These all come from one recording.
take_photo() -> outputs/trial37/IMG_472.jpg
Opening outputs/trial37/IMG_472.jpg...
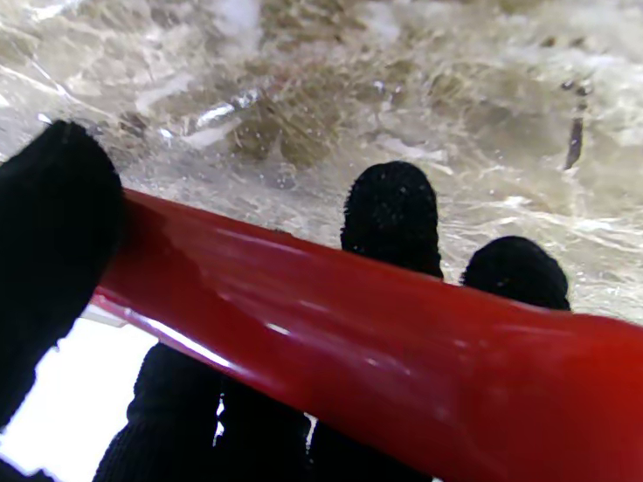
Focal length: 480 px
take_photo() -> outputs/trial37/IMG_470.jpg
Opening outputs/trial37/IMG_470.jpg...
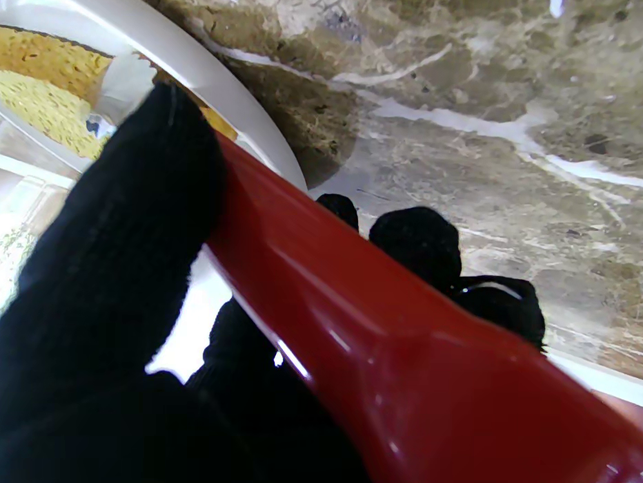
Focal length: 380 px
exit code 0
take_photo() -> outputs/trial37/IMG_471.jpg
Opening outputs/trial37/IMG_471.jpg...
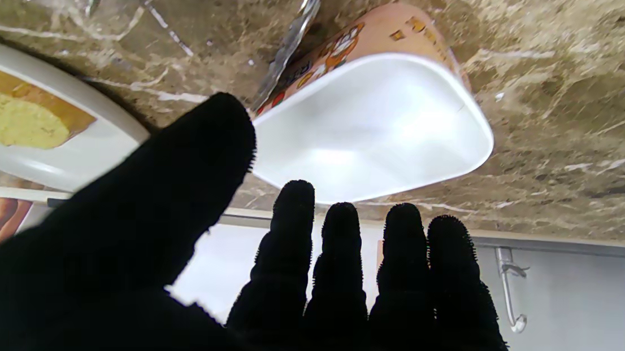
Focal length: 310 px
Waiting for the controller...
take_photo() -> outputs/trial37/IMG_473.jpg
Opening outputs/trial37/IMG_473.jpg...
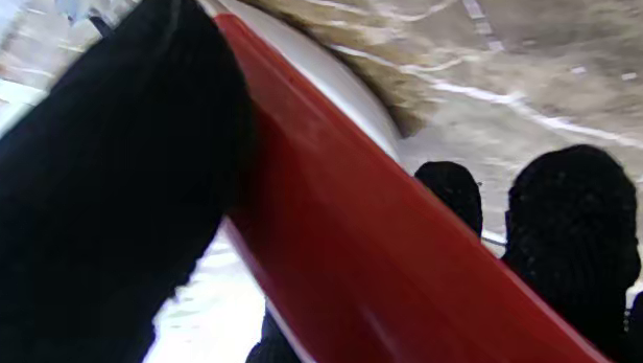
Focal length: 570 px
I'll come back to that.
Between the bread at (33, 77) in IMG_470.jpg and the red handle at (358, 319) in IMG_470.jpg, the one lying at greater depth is the bread.
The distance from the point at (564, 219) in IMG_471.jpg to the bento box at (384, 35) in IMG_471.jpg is 38.4 cm.
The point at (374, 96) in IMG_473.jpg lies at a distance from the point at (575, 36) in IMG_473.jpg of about 16.6 cm.
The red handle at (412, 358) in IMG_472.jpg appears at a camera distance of 7.6 cm.
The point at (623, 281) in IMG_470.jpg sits 22.1 cm from the camera.
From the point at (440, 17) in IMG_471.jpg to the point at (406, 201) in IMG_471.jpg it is 25.4 cm.
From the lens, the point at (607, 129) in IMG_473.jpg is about 31.7 cm away.
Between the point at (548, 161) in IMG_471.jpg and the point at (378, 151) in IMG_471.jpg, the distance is 16.3 cm.
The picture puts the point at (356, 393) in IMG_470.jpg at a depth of 7.4 cm.
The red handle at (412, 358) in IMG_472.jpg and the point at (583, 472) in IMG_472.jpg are 2.6 cm apart.
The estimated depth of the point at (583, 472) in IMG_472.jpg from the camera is 6.9 cm.
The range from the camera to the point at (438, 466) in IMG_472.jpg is 7.7 cm.
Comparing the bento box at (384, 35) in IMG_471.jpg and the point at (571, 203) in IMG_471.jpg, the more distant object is the point at (571, 203) in IMG_471.jpg.
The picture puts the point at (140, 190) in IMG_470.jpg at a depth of 6.7 cm.
